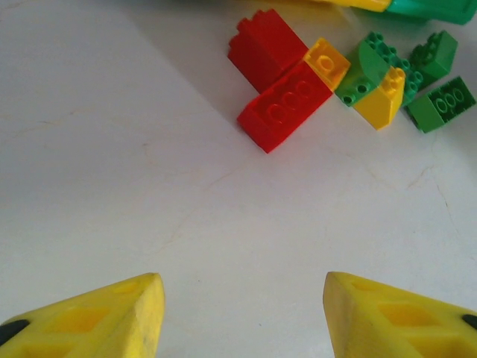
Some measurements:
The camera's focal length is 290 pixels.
hmm, the green brick @ [437, 107]... left of my hand or right? Reply in plain English.
From the hand's current position, the green brick @ [437, 107] is to the right.

What left-right and up-down translation of the end effector aligns it with the red lego @ [265, 48], leaving depth alone? Reply in plain English.
To point right at the red lego @ [265, 48], I need to shift 1.4 cm right and 6.6 cm up.

Tool tip moves 20 cm along its heading. Still short of the red lego @ [265, 48] afterwards?
Nope

